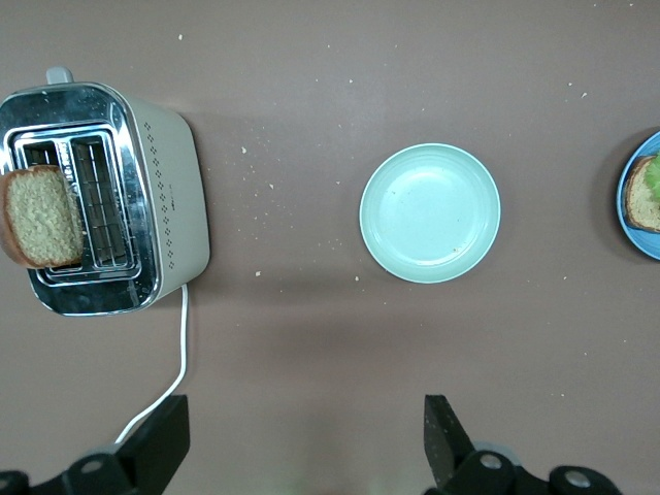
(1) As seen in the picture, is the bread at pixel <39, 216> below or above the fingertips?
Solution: above
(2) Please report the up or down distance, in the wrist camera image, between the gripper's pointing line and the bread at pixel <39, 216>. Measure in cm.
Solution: up: 7.7 cm
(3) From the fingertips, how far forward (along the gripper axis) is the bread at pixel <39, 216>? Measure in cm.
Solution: roughly 24.9 cm
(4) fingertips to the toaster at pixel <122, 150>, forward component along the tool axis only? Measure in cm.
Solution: roughly 26.0 cm
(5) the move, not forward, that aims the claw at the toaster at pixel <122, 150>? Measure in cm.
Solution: left: 20.9 cm, up: 14.5 cm
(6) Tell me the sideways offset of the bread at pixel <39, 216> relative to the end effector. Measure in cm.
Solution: left: 29.1 cm
